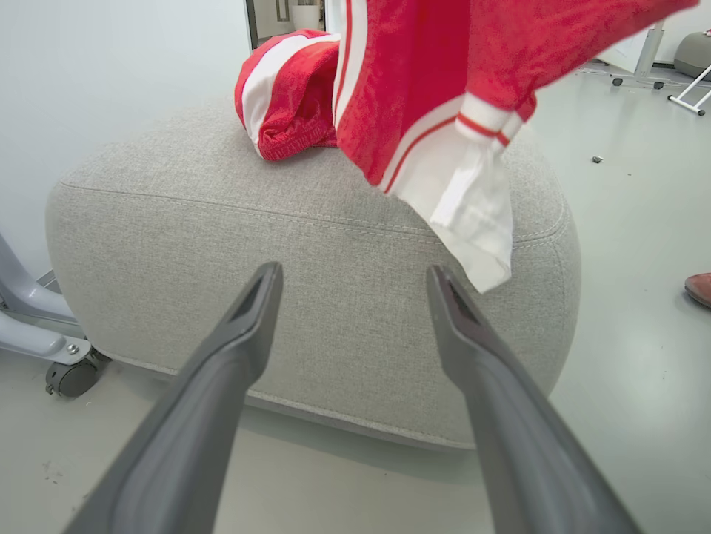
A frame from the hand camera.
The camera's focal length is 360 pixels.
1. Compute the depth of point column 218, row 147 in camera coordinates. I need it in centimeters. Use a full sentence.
From the look of it, point column 218, row 147 is 34.5 centimetres from the camera.
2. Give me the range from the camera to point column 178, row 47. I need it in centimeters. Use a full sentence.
From the viewpoint of this photo, point column 178, row 47 is 83.1 centimetres away.
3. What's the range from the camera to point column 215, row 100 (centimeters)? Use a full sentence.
The camera is separated from point column 215, row 100 by 45.3 centimetres.
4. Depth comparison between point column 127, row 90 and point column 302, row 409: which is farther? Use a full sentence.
Of point column 127, row 90 and point column 302, row 409, the more remote from the camera is point column 127, row 90.
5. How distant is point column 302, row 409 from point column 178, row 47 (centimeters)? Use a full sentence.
A straight line from point column 178, row 47 to point column 302, row 409 would be 89.2 centimetres long.
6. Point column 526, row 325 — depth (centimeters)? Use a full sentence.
In this image, the depth of point column 526, row 325 is roughly 28.4 centimetres.
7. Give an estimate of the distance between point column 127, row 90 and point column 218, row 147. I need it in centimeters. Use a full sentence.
The estimated distance from point column 218, row 147 to point column 127, row 90 is 55.8 centimetres.
